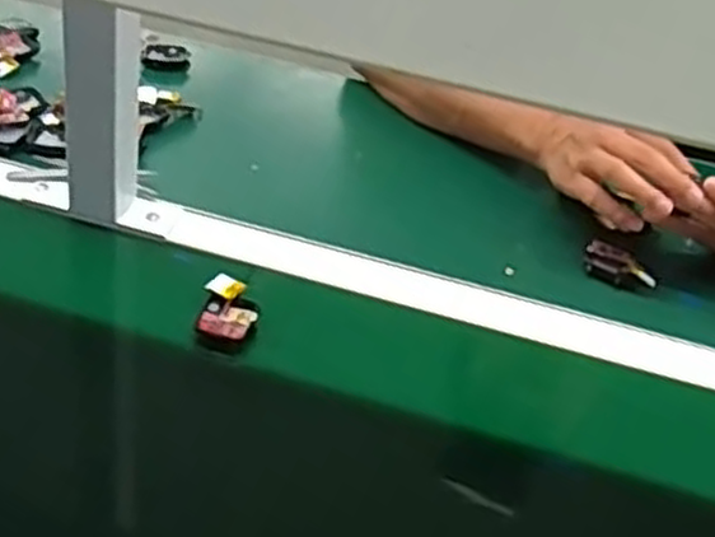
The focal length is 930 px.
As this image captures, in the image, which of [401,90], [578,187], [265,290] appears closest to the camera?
[265,290]

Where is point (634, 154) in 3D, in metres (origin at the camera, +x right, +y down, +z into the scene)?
(0.201, -0.084, 0.692)

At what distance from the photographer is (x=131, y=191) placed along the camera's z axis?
0.70 metres

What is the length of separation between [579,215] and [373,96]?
249mm

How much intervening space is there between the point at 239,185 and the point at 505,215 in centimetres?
22.1

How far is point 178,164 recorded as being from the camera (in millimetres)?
762

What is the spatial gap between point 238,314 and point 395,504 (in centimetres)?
37.6

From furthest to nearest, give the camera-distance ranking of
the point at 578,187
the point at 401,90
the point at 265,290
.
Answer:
the point at 401,90, the point at 578,187, the point at 265,290

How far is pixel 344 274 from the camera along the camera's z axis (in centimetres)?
67.7

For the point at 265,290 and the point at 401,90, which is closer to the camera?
the point at 265,290

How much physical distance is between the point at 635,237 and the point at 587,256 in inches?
3.27

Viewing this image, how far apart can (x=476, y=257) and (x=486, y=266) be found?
1.2 cm

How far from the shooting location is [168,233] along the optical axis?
0.69m

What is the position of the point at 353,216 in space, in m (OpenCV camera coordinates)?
(-0.004, -0.042, 0.754)

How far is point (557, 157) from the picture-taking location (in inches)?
29.85

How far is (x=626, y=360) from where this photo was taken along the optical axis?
65.7cm

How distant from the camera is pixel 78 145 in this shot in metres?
0.65

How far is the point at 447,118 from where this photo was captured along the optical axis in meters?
0.85

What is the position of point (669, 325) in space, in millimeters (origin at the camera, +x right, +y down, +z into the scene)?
(224, 40, 686)

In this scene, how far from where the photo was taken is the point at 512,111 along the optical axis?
0.82 metres

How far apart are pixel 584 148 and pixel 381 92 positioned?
0.775 feet

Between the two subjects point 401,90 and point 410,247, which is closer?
point 410,247

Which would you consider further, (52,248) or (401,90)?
(401,90)
